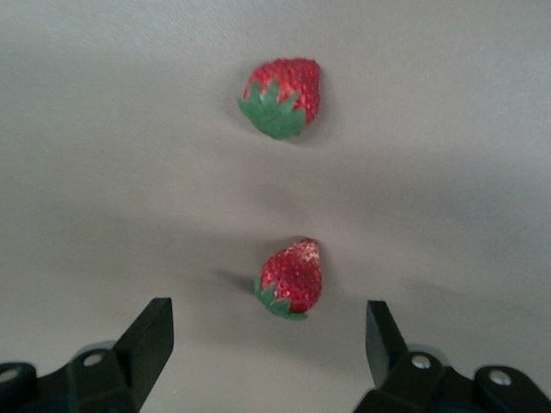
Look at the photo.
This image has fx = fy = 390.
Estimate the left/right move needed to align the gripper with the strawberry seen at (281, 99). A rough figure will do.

4mm right

